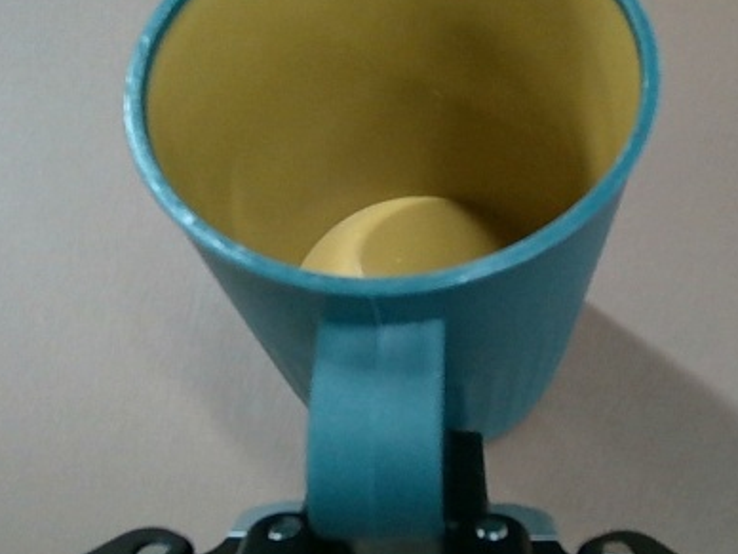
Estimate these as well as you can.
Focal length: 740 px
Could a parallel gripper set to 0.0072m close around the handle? no
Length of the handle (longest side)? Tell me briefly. 0.029m or so.
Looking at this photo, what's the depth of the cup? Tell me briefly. About 0.177m from the camera.
